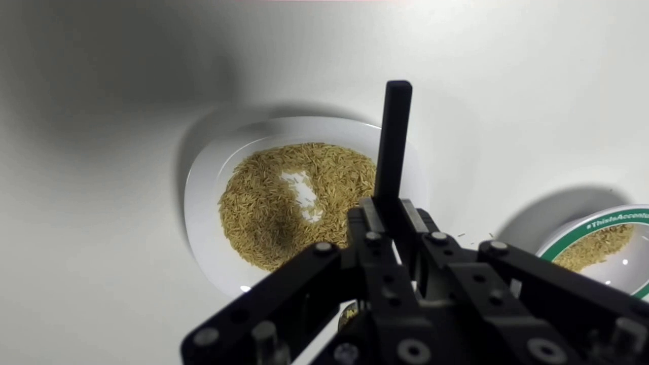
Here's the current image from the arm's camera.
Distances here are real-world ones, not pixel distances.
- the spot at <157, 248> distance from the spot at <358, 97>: 24.5 centimeters
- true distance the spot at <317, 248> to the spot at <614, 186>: 40.9 centimeters
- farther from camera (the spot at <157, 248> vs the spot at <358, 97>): The spot at <157, 248>
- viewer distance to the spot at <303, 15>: 27.3 centimeters
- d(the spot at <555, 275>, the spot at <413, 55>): 22.7 centimeters
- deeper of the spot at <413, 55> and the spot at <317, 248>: The spot at <413, 55>
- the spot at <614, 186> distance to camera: 38.9 centimeters
